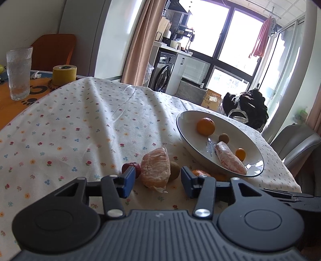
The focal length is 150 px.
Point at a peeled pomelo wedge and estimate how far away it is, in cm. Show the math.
Location: (155, 172)
Edge pixels: (140, 170), (170, 170)
Span in the image = 170 − 140 = 30 px
Actual span ≈ 3.7 cm
Distance from the camera = focal length × actual span ÷ span in the image = 150 × 3.7 ÷ 30 = 18.5 cm
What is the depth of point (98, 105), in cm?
28.4
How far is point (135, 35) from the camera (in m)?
0.949
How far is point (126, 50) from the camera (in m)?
0.992
